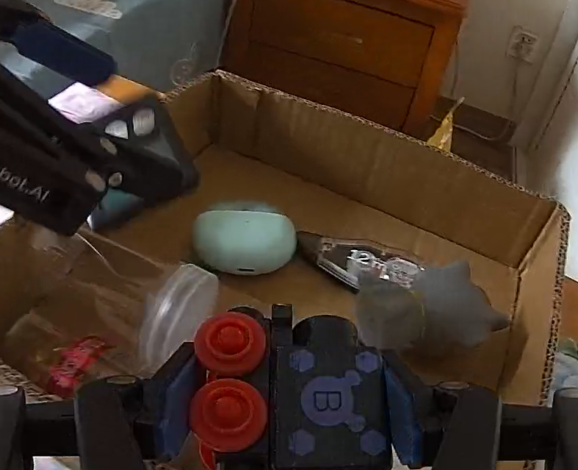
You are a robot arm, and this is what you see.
Straight-line distance, the black cube toy at (330, 407) to the grey spiky toy at (427, 304): 15.4 centimetres.
The cardboard box at (383, 159) sits 34.7 centimetres from the camera.
Along the camera's viewing axis, the mint green oval case at (243, 240) is 30.3 centimetres out.
Compared with the black cube toy at (330, 407), the grey spiky toy at (427, 304) is farther from the lens by 14.2 centimetres.
Seen from the camera, the wooden nightstand at (353, 23) lies at a depth of 103.3 centimetres.
Out of the surface at (276, 336) and the surface at (112, 459), closest to the camera is the surface at (112, 459).
